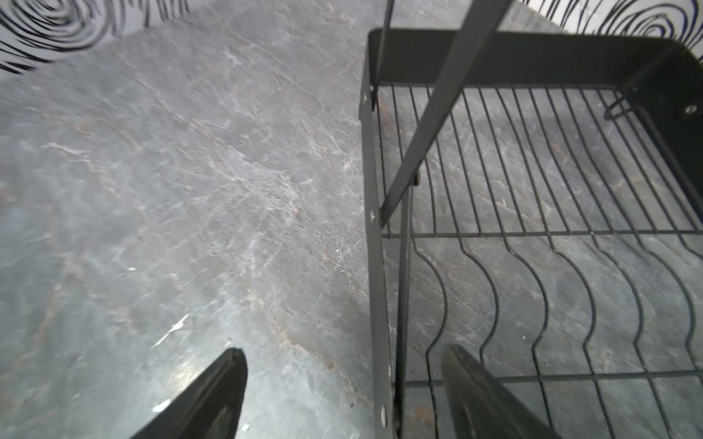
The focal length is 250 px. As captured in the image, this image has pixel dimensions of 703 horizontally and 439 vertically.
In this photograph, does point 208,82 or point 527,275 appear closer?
point 527,275

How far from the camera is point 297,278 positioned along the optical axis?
19.4 cm

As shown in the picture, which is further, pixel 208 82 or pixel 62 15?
pixel 62 15

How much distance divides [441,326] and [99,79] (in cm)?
41.2

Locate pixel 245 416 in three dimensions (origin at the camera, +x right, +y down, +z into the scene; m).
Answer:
(-0.064, 0.121, 0.161)

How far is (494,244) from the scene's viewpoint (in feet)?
0.674

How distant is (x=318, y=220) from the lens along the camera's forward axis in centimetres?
21.4

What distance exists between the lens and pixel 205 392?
6.9 cm

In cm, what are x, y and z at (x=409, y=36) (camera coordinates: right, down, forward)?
(5.5, -14.3, 20.6)

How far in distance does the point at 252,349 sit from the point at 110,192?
18.4 cm

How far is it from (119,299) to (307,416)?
0.161 m

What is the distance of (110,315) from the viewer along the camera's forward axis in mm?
181

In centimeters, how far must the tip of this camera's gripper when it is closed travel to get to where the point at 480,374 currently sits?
4.7

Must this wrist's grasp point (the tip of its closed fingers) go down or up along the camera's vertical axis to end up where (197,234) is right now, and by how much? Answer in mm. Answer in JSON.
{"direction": "up", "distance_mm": 38}

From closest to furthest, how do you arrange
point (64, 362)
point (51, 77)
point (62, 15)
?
point (64, 362) → point (51, 77) → point (62, 15)

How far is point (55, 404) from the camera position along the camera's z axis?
16.1 centimetres

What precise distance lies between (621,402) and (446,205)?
16.8 cm

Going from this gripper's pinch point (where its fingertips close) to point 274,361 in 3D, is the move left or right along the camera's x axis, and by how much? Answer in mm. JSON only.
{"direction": "left", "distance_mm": 48}

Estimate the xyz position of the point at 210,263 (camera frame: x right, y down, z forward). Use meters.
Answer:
(-0.107, 0.034, 0.197)

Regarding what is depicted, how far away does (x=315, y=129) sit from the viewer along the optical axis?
250mm

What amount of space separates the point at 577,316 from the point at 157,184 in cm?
36.0

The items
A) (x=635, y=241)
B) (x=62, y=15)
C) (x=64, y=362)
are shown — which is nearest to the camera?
(x=64, y=362)

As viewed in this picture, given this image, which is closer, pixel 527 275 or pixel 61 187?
pixel 527 275

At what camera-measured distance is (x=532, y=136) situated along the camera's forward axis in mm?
248

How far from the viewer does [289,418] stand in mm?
161

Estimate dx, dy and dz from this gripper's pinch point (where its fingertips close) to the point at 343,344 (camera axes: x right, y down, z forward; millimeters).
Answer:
(1, 35, 84)

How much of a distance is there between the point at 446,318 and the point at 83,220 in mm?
306
